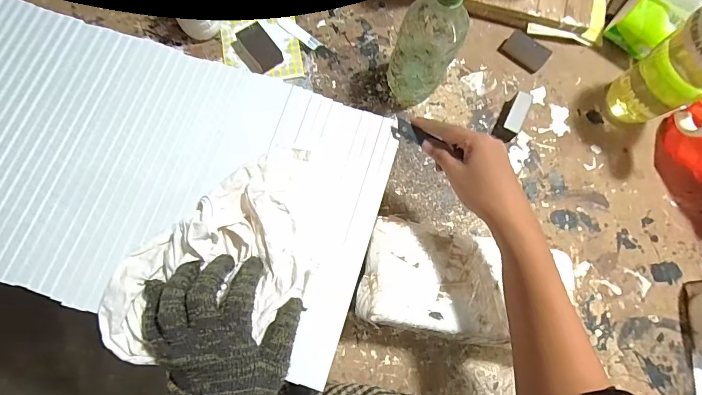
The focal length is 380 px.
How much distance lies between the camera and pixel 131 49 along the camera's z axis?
42.6 cm

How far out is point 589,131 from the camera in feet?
1.90

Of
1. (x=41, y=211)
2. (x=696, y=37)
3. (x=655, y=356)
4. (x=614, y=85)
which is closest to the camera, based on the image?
(x=41, y=211)

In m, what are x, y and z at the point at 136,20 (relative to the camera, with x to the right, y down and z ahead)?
(-0.319, -0.264, 0.566)

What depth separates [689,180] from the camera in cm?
56.8

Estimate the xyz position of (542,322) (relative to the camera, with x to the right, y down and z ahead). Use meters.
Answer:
(0.168, 0.110, 0.334)

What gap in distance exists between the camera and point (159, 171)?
409mm

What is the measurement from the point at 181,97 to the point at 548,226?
0.51m

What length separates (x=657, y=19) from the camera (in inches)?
21.20

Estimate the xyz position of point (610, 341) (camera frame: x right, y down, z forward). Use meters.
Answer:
(0.345, 0.192, 0.507)

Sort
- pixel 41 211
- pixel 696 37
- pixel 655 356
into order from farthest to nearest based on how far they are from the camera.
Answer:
pixel 655 356
pixel 696 37
pixel 41 211

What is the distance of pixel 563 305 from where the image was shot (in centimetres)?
33.5

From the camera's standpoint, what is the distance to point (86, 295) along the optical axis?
1.181ft

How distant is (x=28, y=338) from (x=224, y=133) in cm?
96.8

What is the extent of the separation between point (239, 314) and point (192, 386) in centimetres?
7.0

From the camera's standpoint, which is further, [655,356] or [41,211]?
[655,356]

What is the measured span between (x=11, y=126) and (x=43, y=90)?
49 millimetres

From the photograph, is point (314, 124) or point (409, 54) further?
point (409, 54)

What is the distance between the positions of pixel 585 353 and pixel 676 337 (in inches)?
11.90

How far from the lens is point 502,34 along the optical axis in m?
0.60

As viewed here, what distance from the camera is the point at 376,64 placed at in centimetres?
58.4

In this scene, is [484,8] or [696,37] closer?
[696,37]

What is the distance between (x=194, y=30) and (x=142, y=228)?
1.033 ft
